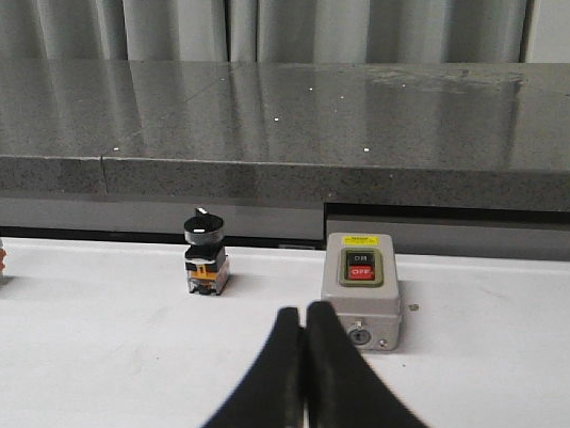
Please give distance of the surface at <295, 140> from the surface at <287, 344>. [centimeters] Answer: My estimate is 49.2 centimeters.
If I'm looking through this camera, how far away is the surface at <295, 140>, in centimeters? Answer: Roughly 57.4 centimeters.
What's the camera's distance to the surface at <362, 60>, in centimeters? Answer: Maybe 105.9 centimeters.
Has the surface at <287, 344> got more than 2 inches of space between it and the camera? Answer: yes
